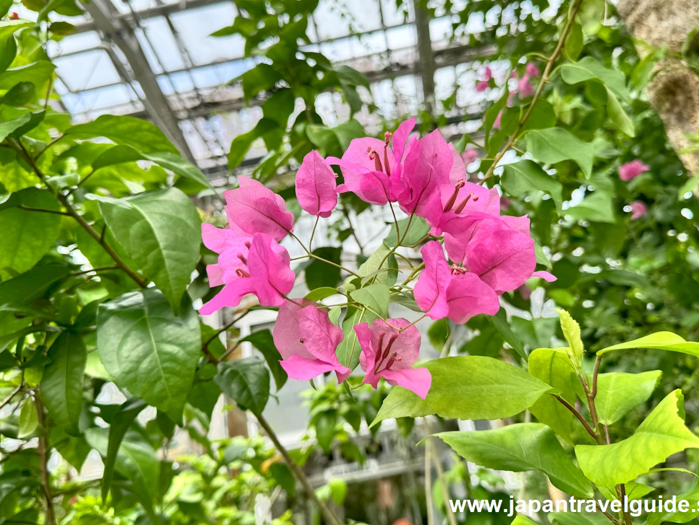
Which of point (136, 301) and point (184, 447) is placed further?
point (184, 447)

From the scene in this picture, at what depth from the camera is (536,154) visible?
0.56 meters

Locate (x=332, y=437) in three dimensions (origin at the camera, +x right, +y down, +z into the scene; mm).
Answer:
(-43, 441, 1242)

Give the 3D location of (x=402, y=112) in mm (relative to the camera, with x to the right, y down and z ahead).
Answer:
(475, -1326, 4340)

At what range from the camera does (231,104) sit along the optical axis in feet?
15.9

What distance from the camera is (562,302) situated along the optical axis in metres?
0.90

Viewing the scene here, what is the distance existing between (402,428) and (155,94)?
434 centimetres

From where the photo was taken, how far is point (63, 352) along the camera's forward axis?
0.55 metres

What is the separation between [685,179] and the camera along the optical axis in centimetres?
127

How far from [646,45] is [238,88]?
430 cm

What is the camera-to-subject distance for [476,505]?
1.25ft

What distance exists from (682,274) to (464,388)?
3.87ft

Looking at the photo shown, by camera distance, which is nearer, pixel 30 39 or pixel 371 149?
pixel 371 149

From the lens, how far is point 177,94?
15.8ft

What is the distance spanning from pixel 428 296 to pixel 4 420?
0.74 metres

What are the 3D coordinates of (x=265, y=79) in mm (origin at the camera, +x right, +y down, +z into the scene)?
(-143, -312, 845)

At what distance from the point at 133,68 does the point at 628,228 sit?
4305mm

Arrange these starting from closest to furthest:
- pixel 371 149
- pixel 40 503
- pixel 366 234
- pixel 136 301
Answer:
pixel 371 149 → pixel 136 301 → pixel 40 503 → pixel 366 234

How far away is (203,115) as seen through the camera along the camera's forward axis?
4906mm

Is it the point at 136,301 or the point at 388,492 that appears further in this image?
the point at 388,492

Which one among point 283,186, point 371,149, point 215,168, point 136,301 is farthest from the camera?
point 215,168

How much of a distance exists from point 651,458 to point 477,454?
4.3 inches

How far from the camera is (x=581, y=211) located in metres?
0.80
